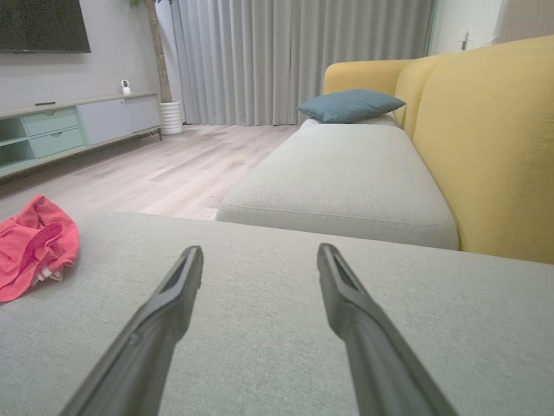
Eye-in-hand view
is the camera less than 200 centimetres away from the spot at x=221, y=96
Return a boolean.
false
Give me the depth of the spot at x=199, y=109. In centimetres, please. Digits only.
409.1
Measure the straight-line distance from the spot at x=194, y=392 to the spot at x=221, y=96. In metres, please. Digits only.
4.113
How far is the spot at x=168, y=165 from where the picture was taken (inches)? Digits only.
89.3
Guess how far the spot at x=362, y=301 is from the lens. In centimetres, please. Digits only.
8.0
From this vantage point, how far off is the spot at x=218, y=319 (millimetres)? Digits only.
298
